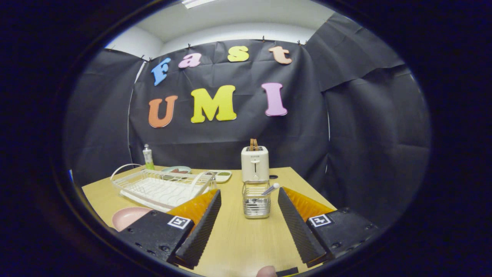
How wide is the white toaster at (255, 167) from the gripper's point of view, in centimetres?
11.6 cm
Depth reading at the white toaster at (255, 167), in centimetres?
51.7 cm
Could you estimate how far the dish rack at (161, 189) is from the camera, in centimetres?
36.6 cm
